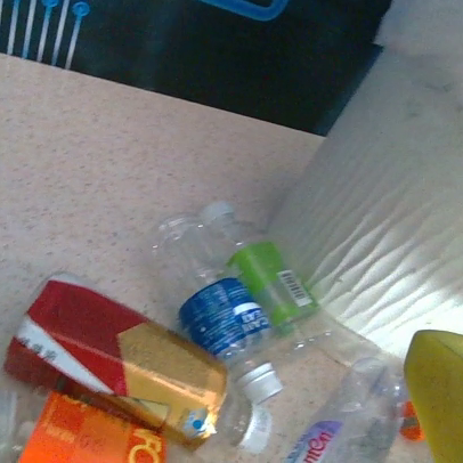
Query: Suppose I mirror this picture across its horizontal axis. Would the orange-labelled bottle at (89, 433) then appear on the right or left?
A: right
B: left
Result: B
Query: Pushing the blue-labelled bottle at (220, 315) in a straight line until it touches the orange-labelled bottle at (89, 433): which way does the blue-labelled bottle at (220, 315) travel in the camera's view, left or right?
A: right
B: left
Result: B
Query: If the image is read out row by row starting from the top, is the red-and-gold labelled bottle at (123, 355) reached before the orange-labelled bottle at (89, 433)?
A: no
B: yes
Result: B
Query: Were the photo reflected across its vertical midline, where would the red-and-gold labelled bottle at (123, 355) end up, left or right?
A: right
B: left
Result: A
